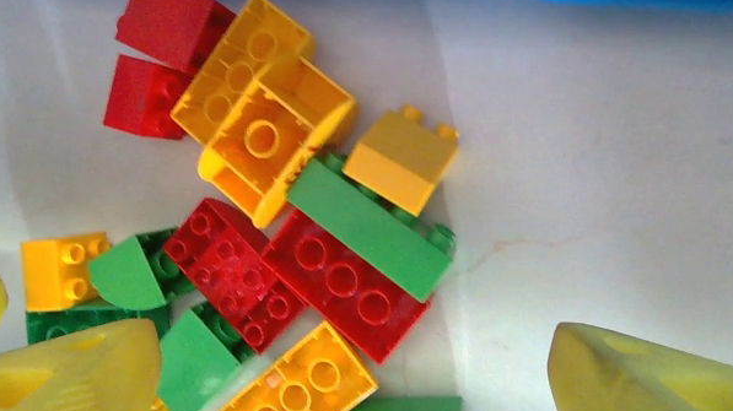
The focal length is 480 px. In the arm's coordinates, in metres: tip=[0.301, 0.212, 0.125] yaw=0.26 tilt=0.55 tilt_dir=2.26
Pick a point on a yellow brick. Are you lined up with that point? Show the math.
Yellow brick: pixel (402, 160)
Where the gripper would land: (409, 275)
Error right in the image: about -0.003 m
Error up in the image: about 0.040 m
Image right, in the arm's axes = (cos(yaw), sin(yaw)) = (cos(0.26), sin(0.26)) = (0.966, 0.257)
Image up, in the arm's axes = (-sin(yaw), cos(yaw)) = (-0.257, 0.966)
Move = error right * image right + error up * image up = -0.003 * (0.966, 0.257) + 0.040 * (-0.257, 0.966) = (-0.013, 0.038) m
New position = tip + move = (0.301, 0.212) + (-0.013, 0.038) = (0.288, 0.250) m
Distance to move = sqrt((-0.013)^2 + 0.038^2) = 0.040 m
Lined up (within 0.02 m)? 0.040 >= 0.02, so no
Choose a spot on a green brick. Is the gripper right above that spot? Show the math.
Green brick: pixel (409, 252)
Where the gripper would land: (409, 275)
Error right in the image: about 0.000 m
Error up in the image: about 0.008 m
Image right, in the arm's axes = (cos(yaw), sin(yaw)) = (cos(0.26), sin(0.26)) = (0.966, 0.257)
Image up, in the arm's axes = (-sin(yaw), cos(yaw)) = (-0.257, 0.966)
Move = error right * image right + error up * image up = 0.000 * (0.966, 0.257) + 0.008 * (-0.257, 0.966) = (-0.002, 0.008) m
New position = tip + move = (0.301, 0.212) + (-0.002, 0.008) = (0.299, 0.220) m
Distance to move = sqrt((-0.002)^2 + 0.008^2) = 0.008 m
Lined up (within 0.02 m)? 0.008 < 0.02, so yes
